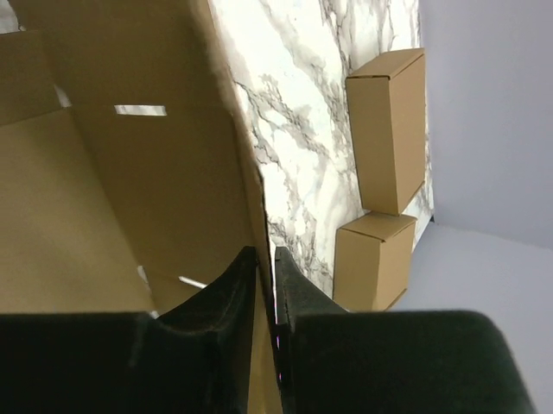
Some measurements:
Quick one: fingertip distance to the brown cardboard paper box @ column 110, row 191 in centimetres? Just the number.
Answer:
10.4
